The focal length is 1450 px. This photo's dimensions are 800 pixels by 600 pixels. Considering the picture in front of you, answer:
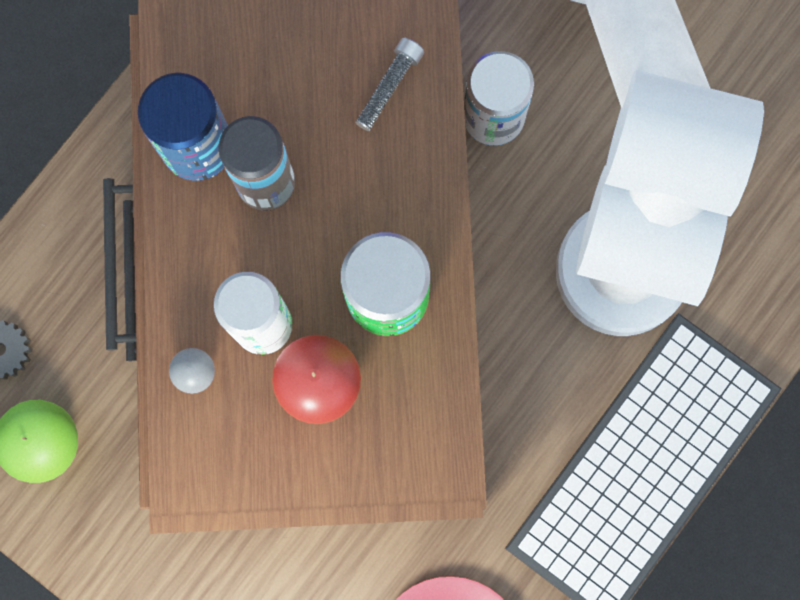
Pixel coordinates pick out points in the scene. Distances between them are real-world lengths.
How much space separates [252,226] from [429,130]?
184 millimetres

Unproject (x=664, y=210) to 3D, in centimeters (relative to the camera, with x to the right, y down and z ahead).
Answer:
(23.0, -7.8, 126.3)

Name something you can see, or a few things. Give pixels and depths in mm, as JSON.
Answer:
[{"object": "ball", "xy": [191, 370], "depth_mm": 1258}, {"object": "bolt", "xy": [390, 81], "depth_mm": 1317}]

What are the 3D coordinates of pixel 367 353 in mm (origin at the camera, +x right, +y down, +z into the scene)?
(-29, 48, 1298)

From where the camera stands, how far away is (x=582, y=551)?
1.459m

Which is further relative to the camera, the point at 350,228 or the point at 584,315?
the point at 584,315

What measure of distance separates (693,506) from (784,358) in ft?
0.600

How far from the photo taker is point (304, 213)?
4.324 ft

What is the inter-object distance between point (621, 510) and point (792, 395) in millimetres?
934

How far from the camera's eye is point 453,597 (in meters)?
1.457

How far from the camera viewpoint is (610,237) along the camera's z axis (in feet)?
4.180

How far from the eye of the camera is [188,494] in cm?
128.1

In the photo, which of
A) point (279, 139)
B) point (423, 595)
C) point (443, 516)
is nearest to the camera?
point (279, 139)

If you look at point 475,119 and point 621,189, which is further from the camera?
point 475,119

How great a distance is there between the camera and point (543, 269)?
1517 mm

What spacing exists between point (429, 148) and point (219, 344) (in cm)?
26.1

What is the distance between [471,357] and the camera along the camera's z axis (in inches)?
51.06

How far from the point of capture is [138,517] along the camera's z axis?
1.482m
